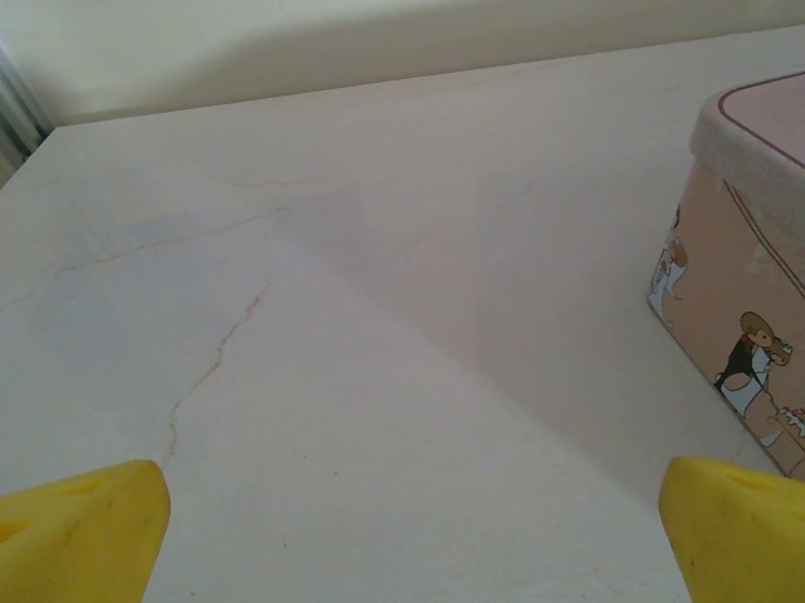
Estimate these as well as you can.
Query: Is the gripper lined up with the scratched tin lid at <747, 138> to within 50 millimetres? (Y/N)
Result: N
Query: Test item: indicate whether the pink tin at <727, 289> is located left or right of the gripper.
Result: Right
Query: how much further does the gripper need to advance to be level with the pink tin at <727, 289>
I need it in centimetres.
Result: About 7.9 centimetres
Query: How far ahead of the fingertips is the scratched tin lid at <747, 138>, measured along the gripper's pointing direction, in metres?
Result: About 0.077 metres
